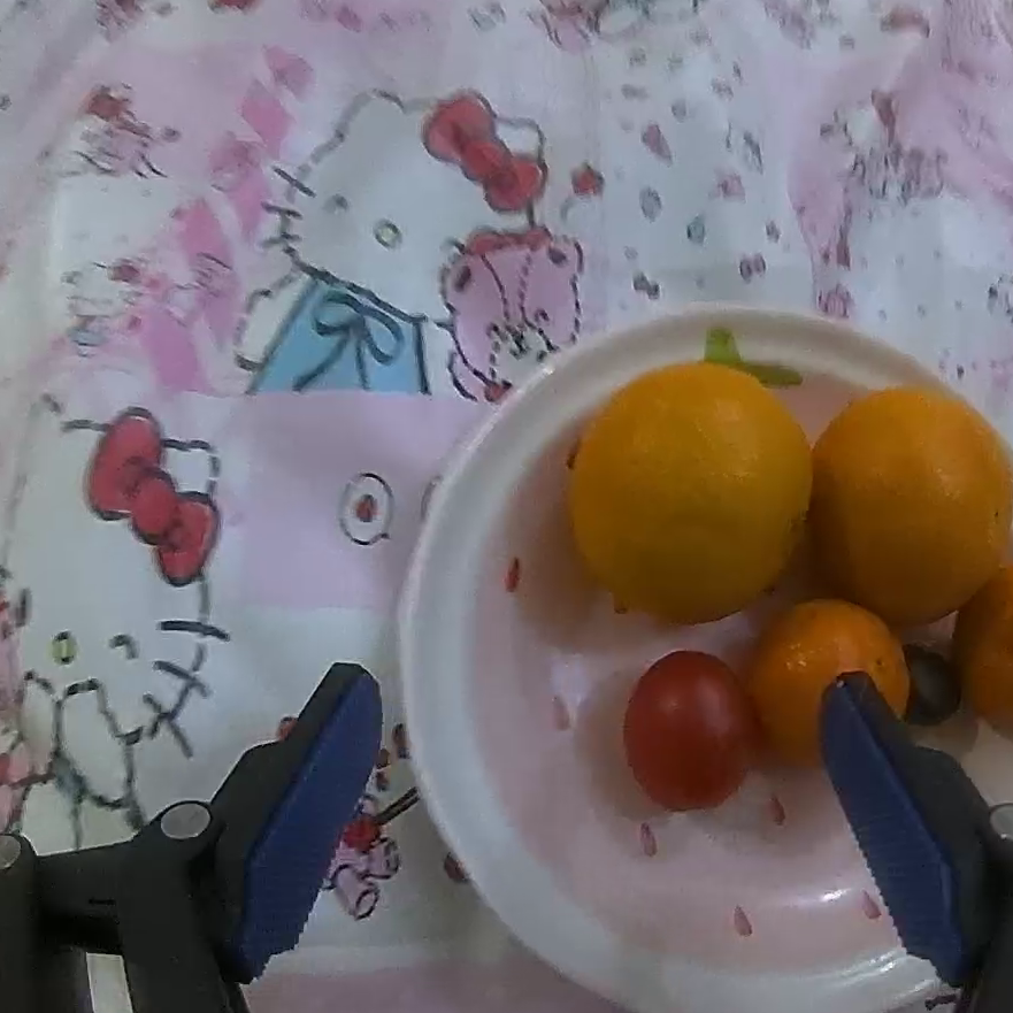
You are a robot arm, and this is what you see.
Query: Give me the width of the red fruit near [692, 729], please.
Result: about 32 mm
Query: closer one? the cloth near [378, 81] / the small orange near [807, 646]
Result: the small orange
